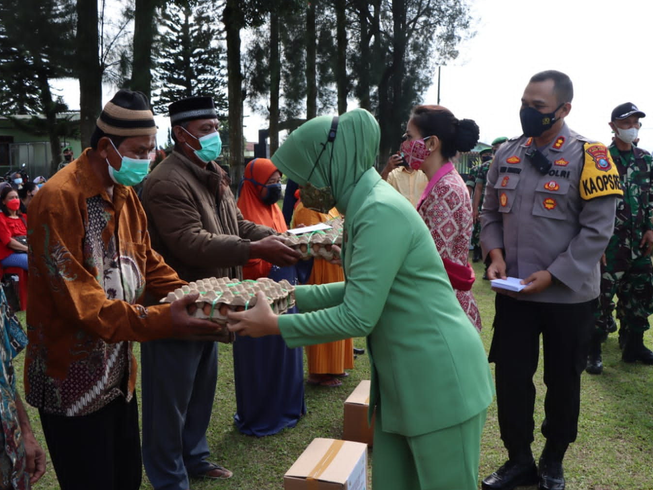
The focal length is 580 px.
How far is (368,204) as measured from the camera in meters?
1.90

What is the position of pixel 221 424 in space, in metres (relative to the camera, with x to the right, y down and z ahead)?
(-0.82, 1.40, 4.45)

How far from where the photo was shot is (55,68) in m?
11.7

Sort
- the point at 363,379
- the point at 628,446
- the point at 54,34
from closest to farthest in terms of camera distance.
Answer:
the point at 628,446 → the point at 363,379 → the point at 54,34

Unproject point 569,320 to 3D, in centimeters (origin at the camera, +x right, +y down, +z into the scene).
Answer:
(135, 42, 326)

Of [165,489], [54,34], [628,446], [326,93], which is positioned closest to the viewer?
[165,489]

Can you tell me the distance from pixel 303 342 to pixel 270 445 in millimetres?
2428

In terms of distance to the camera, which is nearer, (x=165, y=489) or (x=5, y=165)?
(x=165, y=489)

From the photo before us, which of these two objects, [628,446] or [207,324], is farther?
[628,446]

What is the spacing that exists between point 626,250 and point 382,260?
15.6 feet

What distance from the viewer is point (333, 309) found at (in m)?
1.94

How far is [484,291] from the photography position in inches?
364

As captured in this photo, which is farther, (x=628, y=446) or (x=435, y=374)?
(x=628, y=446)

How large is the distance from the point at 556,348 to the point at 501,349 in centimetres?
31

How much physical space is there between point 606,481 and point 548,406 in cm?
67

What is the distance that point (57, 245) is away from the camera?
6.76 ft

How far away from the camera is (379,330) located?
6.69ft

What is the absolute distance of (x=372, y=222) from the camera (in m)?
1.87

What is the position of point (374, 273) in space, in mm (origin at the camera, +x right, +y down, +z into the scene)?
(154, 92, 1855)

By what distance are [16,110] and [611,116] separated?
25.8m

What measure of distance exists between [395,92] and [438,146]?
22.8 m

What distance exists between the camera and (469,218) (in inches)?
135

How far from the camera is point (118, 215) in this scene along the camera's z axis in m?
2.37
